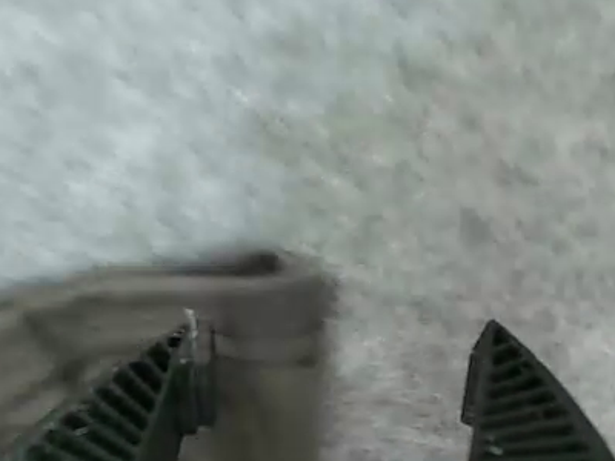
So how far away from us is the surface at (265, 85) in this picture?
~12.7 cm
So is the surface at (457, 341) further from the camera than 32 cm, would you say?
No
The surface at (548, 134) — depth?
~13.8 cm
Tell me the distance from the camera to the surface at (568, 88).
~13.5 cm
